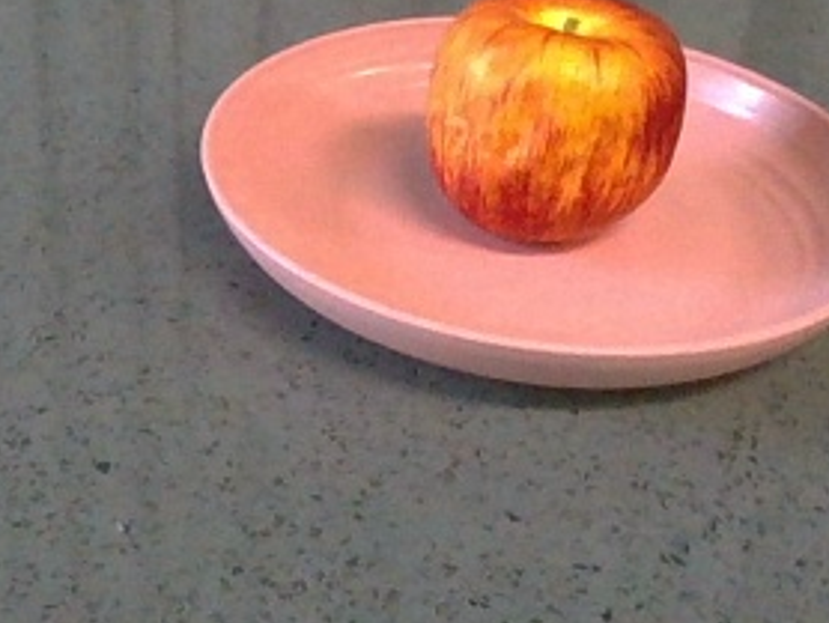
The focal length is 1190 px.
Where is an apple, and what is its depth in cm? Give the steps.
Position in the image: (559, 84)
Edge pixels: (427, 114), (684, 114)
Apparent size = 684 - 427 = 257 px
Actual size ≈ 6.7 cm
Distance = focal length · actual size / apparent size = 1190 · 6.7 / 257 = 31.0 cm
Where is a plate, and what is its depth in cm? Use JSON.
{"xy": [770, 228], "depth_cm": 34.1}
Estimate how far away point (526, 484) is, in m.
0.26
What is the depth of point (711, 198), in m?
0.36
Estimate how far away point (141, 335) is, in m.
0.31
